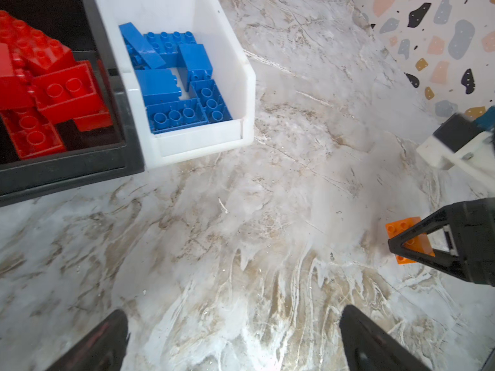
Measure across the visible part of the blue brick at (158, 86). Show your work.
Actual size ≈ 3.5 cm
Edge pixels: (156, 69), (161, 102)
Size in the image = sqrt((161 - 156)^2 + (102 - 69)^2) = 33 px
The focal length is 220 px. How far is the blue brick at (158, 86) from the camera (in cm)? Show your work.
Depth = focal length * actual size / size in the image = 220 * 3.5 / 33 = 23.3 cm
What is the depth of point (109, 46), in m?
0.175
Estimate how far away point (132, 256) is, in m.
0.203
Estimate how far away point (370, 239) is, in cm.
28.7
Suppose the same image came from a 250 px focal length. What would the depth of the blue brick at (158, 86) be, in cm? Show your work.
Depth = focal length * actual size / size in the image = 250 * 3.5 / 33 = 26.5 cm
